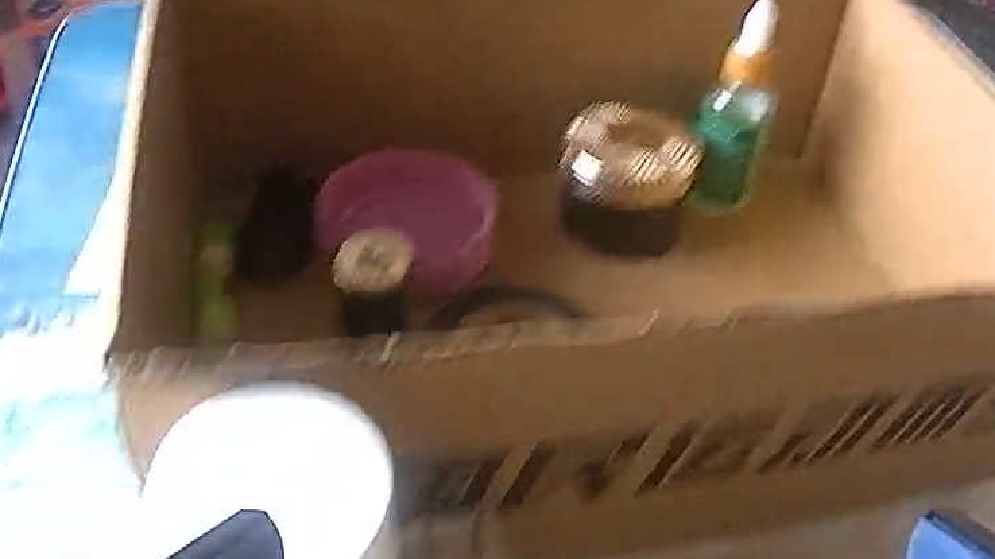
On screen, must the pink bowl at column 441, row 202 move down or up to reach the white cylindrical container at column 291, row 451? Down.
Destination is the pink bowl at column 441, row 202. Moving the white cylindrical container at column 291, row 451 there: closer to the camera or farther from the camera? Farther.
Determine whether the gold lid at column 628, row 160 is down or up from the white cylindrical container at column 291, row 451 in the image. Up.
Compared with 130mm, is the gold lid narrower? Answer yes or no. Yes.
